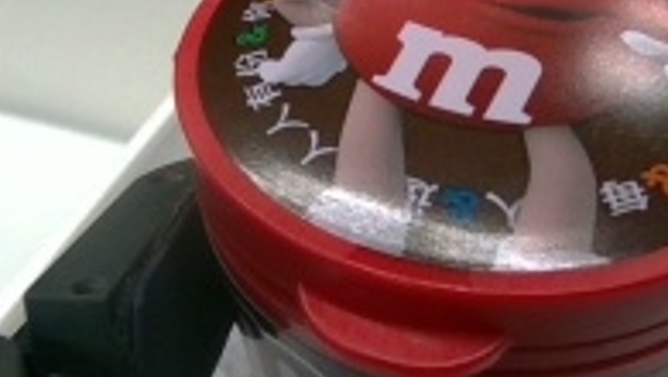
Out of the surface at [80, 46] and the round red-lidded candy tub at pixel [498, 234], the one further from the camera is the surface at [80, 46].
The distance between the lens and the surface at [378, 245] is sixty millimetres.
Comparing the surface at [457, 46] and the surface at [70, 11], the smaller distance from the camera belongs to the surface at [457, 46].
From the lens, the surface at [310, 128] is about seventy millimetres away.
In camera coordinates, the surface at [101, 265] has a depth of seventy-six millimetres.
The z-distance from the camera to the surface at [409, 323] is sixty millimetres.
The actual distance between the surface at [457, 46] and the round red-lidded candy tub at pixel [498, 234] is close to twenty-four millimetres.
